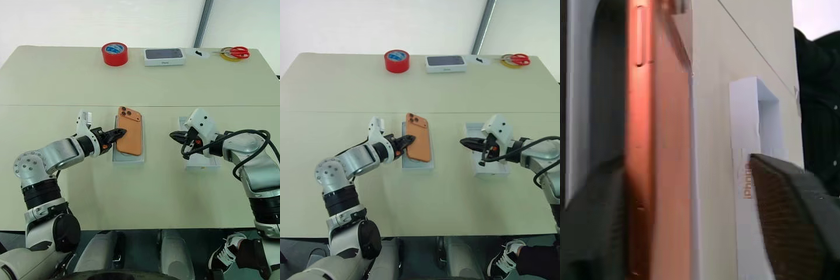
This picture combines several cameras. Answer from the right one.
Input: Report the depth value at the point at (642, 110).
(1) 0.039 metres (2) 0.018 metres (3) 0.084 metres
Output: 3
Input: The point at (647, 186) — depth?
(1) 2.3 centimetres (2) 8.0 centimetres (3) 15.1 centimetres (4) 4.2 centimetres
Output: 2
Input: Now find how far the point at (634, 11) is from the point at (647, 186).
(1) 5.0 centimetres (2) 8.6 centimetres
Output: 1
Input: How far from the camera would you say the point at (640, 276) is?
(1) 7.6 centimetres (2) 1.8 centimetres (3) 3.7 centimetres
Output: 1
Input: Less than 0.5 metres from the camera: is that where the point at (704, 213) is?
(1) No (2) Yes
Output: 2
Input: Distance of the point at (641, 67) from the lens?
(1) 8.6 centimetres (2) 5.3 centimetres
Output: 1
